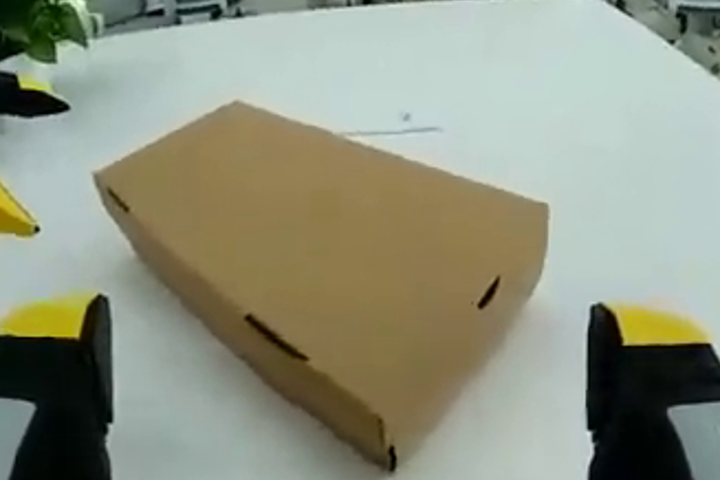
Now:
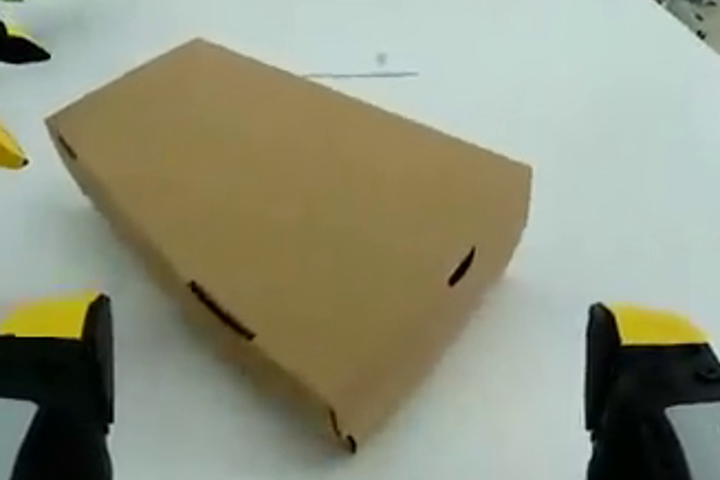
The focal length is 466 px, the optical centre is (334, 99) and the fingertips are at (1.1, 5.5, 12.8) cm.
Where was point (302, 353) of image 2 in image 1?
[354, 373]
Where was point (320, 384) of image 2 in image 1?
[371, 399]
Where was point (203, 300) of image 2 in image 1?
[259, 329]
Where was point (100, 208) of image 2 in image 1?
[146, 257]
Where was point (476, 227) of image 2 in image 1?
[499, 259]
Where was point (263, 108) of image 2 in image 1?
[303, 165]
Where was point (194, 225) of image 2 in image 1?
[249, 267]
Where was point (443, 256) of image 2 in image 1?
[470, 285]
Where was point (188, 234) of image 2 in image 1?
[243, 275]
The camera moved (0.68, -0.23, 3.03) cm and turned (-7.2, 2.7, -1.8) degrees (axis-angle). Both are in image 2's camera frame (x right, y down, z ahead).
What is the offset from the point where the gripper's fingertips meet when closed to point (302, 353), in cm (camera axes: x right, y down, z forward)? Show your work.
Same point in image 1: (354, 373)
Lens distortion: too large to triangulate
Depth by eye ≈ 14.7 cm
Right of the camera ≈ -1.1 cm
Down from the camera ≈ 9.0 cm
From the fingertips = (right, down, depth) − fingertips = (-1.1, 9.0, 14.7) − (1.1, 5.5, 12.8) = (-2.2, 3.5, 1.9) cm
If I closed now, would that point be between the fingertips? no
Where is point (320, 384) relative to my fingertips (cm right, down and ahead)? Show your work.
Same point in image 1: (371, 399)
Lens distortion: too large to triangulate
Depth by eye ≈ 13.5 cm
Right of the camera ≈ -0.5 cm
Down from the camera ≈ 9.5 cm
From the fingertips = (right, down, depth) − fingertips = (-0.5, 9.5, 13.5) − (1.1, 5.5, 12.8) = (-1.6, 4.0, 0.7) cm
If I closed now, would that point be between the fingertips? no
